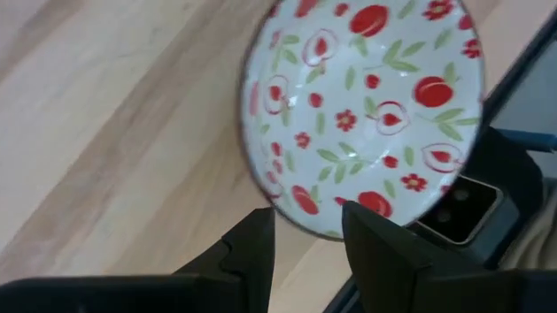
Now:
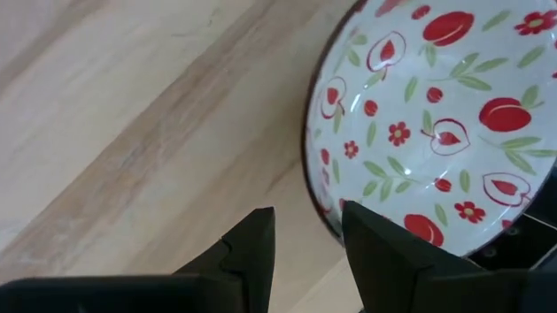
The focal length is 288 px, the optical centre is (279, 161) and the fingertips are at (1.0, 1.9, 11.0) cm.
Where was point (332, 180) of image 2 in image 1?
[285, 170]
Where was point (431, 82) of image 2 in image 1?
[367, 70]
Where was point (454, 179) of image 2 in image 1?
[399, 155]
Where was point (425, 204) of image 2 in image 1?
[376, 181]
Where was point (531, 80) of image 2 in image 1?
[447, 58]
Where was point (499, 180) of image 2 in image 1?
[437, 151]
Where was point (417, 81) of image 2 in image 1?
[355, 71]
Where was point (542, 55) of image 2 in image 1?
[450, 35]
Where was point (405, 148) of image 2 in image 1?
[353, 133]
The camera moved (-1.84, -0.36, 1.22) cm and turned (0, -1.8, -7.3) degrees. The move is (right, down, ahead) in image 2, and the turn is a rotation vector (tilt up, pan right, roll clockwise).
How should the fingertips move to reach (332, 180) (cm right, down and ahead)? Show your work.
Same point in image 1: (285, 170)
Lens distortion: small
Corrected for the turn = (285, 170) rotated by (0, 1.8, 7.3) degrees = (293, 171)
Shift in x = 293 - 332 = -39 px
Pixels from centre = 293 - 279 = 14 px
Depth = (focal length * move right - pixels from centre * move ahead) / shift = (288 * (-1.84) - 14 * 1.22) / (-39) = (-529.92 - 17.08) / (-39) = -547 / (-39) = 14.0 cm
Right of the camera = (x - centre x) * depth / focal length = (332 - 279) * 14.0 / 288 = 2.6 cm
Down from the camera = (y - centre y) * depth / focal length = (180 - 161) * 14.0 / 288 = 0.9 cm
From the fingertips = (right, down, depth) - fingertips = (2.6, 0.9, 14.0) - (1.0, 1.9, 11.0) = (1.6, -1.0, 3.0) cm
Is that point where the fingertips would close? no
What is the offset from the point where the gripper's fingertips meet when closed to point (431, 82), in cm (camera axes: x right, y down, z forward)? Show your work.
Same point in image 1: (367, 70)
Lens distortion: small
Corrected for the turn = (367, 70) rotated by (0, 1.8, 7.3) degrees = (388, 82)
Shift in x = 388 - 431 = -43 px
Pixels from centre = 388 - 279 = 109 px
Depth = (focal length * move right - pixels from centre * move ahead) / shift = (288 * (-1.84) - 109 * 1.22) / (-43) = (-529.92 - 132.98) / (-43) = -662.9 / (-43) = 15.4 cm
Right of the camera = (x - centre x) * depth / focal length = (431 - 279) * 15.4 / 288 = 8.1 cm
Down from the camera = (y - centre y) * depth / focal length = (82 - 161) * 15.4 / 288 = -4.2 cm
From the fingertips = (right, down, depth) - fingertips = (8.1, -4.2, 15.4) - (1.0, 1.9, 11.0) = (7.1, -6.1, 4.4) cm
Is that point where the fingertips would close? no
